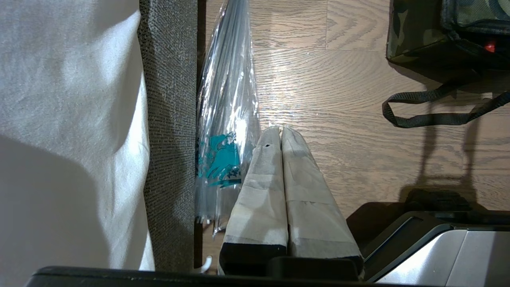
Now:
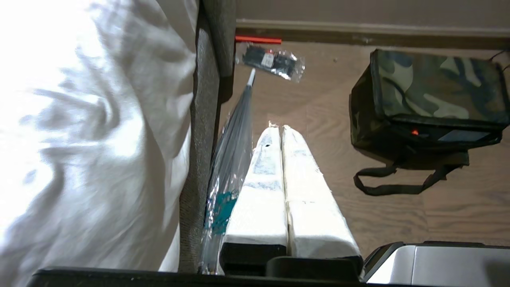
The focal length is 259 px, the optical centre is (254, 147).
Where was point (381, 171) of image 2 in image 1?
[420, 97]
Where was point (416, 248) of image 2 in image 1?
[468, 233]
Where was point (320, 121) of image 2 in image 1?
[346, 24]
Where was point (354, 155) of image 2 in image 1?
[388, 73]
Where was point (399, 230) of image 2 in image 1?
[427, 168]
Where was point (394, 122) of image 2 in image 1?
[466, 34]
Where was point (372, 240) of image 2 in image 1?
[394, 179]
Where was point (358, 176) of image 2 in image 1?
[389, 103]
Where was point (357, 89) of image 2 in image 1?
out of view
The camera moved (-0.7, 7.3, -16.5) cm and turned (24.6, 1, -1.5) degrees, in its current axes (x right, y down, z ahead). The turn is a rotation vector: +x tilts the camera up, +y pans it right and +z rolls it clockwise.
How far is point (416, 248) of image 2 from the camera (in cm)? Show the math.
Same point in image 1: (468, 233)
Lens distortion: small
Corrected for the turn = (468, 233) rotated by (-24.6, -1, 1.5) degrees = (518, 393)
Parallax in y = 393 - 248 = 145 px
Pixels from centre = 393 - 147 = 246 px
Depth = (focal length * move down - pixels from centre * move ahead) / parallax = (259 * 7.3 - 246 * (-16.5)) / 145 = (1890.7 - (-4059)) / 145 = 5949.7 / 145 = 41.0 cm
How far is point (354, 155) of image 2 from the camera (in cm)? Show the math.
Same point in image 1: (388, 73)
Lens distortion: small
Corrected for the turn = (388, 73) rotated by (-24.6, -1, 1.5) degrees = (379, 190)
Parallax in y = 190 - 155 = 35 px
Pixels from centre = 190 - 147 = 43 px
Depth = (focal length * move down - pixels from centre * move ahead) / parallax = (259 * 7.3 - 43 * (-16.5)) / 35 = (1890.7 - (-709.5)) / 35 = 2600.2 / 35 = 74.3 cm
